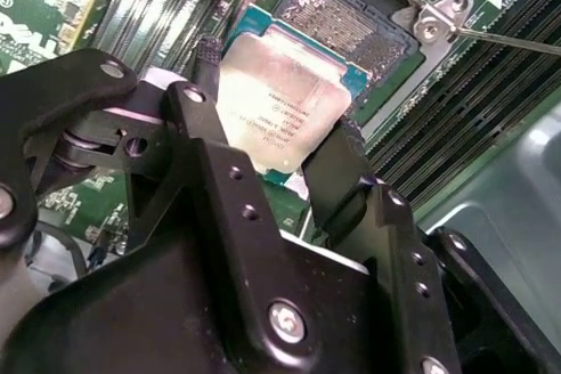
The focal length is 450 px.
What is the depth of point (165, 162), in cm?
11.0
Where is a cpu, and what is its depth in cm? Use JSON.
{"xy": [283, 108], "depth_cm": 14.4}
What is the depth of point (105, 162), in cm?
10.4
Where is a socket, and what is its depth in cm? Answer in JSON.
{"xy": [351, 18], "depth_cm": 16.1}
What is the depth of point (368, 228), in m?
0.109
